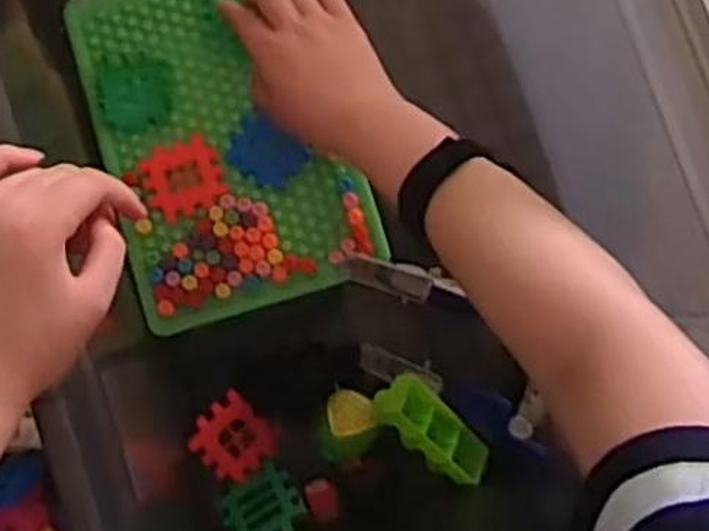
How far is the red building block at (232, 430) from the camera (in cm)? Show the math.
Edge pixels: (201, 414), (257, 471)
Real span ≈ 5.4 cm
Apparent span = √((257 - 201)² + (471 - 414)²) = 80 px
Focal length ≈ 930 px
Depth = focal length · real span / apparent span = 930 · 5.4 / 80 = 62.8 cm
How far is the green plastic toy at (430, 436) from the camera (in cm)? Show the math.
Edge pixels: (385, 388), (480, 483)
Real span ≈ 8.8 cm
Apparent span = √((480 - 385)² + (483 - 388)²) = 134 px
Depth = focal length · real span / apparent span = 930 · 8.8 / 134 = 61.1 cm
